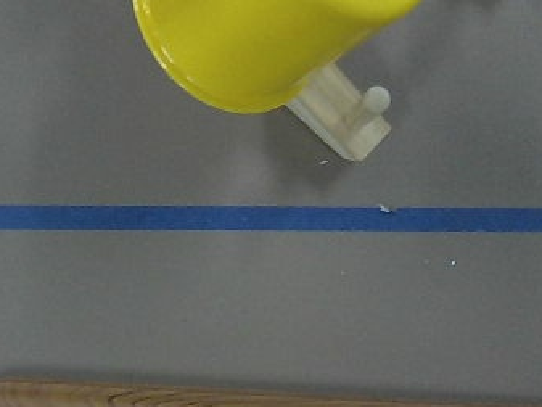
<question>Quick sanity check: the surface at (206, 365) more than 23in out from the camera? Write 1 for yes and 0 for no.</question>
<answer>0</answer>
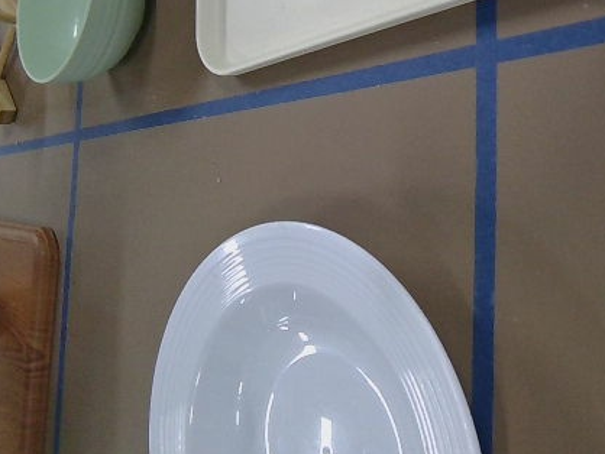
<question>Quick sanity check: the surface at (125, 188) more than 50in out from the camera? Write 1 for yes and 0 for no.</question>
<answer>0</answer>
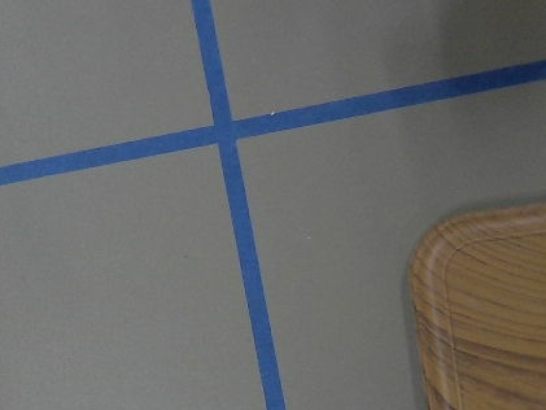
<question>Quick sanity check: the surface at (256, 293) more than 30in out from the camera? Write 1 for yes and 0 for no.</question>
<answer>0</answer>
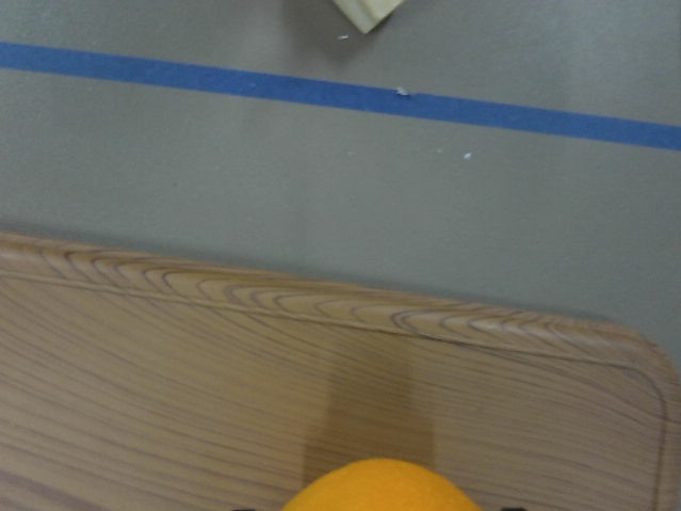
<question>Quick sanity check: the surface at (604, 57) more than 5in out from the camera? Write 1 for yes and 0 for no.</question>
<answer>1</answer>
